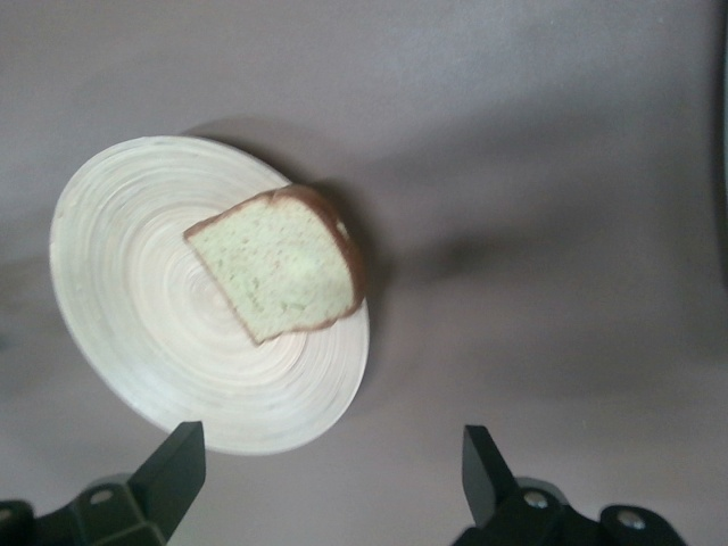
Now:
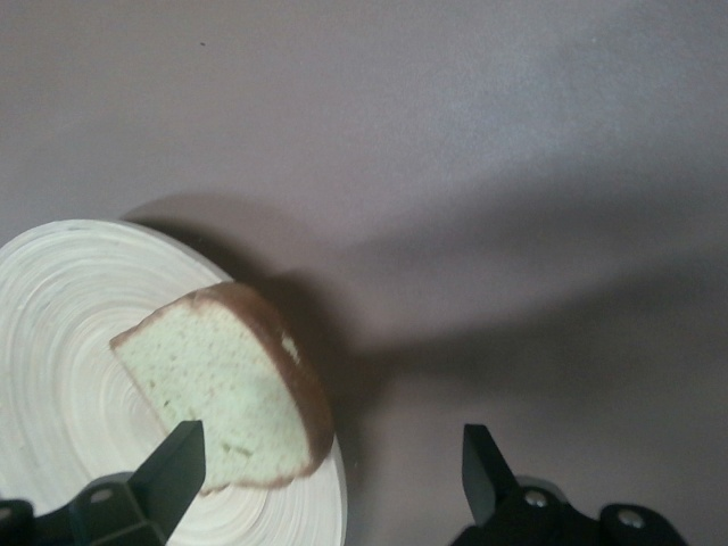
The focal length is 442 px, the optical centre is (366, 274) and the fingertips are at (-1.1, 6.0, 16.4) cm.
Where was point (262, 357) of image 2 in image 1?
[324, 235]
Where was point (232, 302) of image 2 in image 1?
[303, 197]
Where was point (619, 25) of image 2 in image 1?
[569, 13]
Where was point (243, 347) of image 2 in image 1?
[310, 229]
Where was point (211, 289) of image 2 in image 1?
[286, 189]
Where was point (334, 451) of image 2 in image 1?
[364, 304]
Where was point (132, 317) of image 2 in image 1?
[197, 215]
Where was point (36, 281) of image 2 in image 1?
[116, 186]
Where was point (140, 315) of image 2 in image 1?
[205, 212]
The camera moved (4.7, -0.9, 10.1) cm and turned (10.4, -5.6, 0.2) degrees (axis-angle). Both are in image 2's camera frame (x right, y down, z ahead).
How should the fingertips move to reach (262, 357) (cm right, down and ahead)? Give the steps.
In image 1: (324, 235)
Lens distortion: small
Corrected for the turn = (324, 235) rotated by (-10.4, 5.6, -0.2) degrees = (367, 316)
Shift in x = 367 - 262 = 105 px
Pixels from centre = 367 - 366 = 1 px
Depth = (focal length × move right - pixels from centre × move ahead) / shift = (442 × 4.7 - 1 × 10.1) / 105 = (2077.4 - 10.1) / 105 = 2067.3 / 105 = 19.7 cm
Right of the camera = (x - centre x) × depth / focal length = (262 - 366) × 19.7 / 442 = -4.6 cm
Down from the camera = (y - centre y) × depth / focal length = (357 - 274) × 19.7 / 442 = 3.7 cm
Offset = (right, down, depth) - fingertips = (-4.6, 3.7, 19.7) - (-1.1, 6.0, 16.4) = (-3.5, -2.3, 3.3) cm
Between the fingers? no
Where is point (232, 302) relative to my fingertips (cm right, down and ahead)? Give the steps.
In image 1: (303, 197)
Lens distortion: small
Corrected for the turn = (303, 197) rotated by (-10.4, 5.6, -0.2) degrees = (347, 279)
Shift in x = 347 - 232 = 115 px
Pixels from centre = 347 - 366 = -19 px
Depth = (focal length × move right - pixels from centre × move ahead) / shift = (442 × 4.7 - (-19) × 10.1) / 115 = (2077.4 - (-191.9)) / 115 = 2269.3 / 115 = 19.7 cm
Right of the camera = (x - centre x) × depth / focal length = (232 - 366) × 19.7 / 442 = -6.0 cm
Down from the camera = (y - centre y) × depth / focal length = (302 - 274) × 19.7 / 442 = 1.2 cm
Offset = (right, down, depth) - fingertips = (-6.0, 1.2, 19.7) - (-1.1, 6.0, 16.4) = (-4.9, -4.8, 3.3) cm
Between the fingers? no
